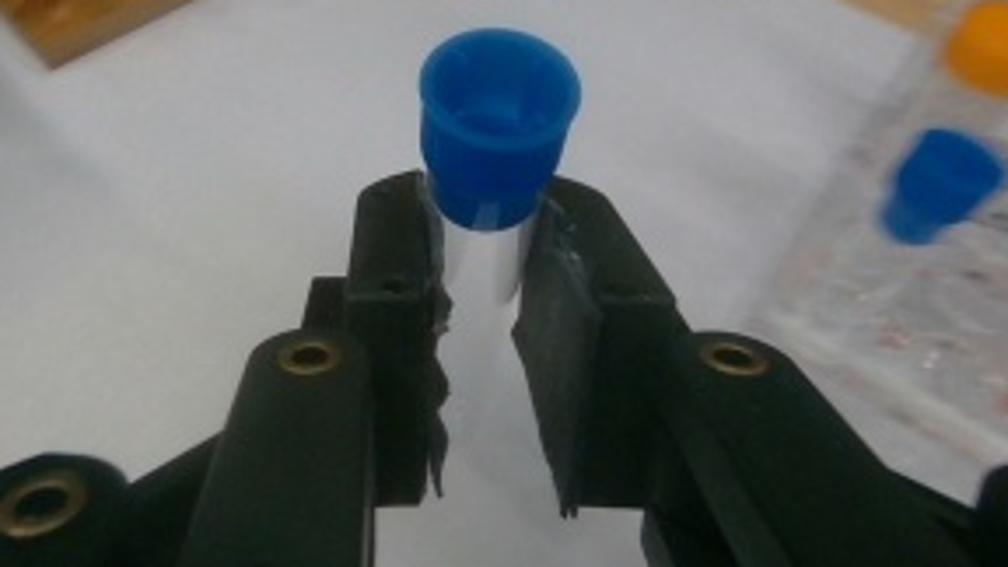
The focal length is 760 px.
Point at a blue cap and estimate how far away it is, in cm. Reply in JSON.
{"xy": [498, 82], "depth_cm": 7.3}
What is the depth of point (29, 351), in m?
0.242
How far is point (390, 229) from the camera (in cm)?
8.4
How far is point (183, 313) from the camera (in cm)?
25.2
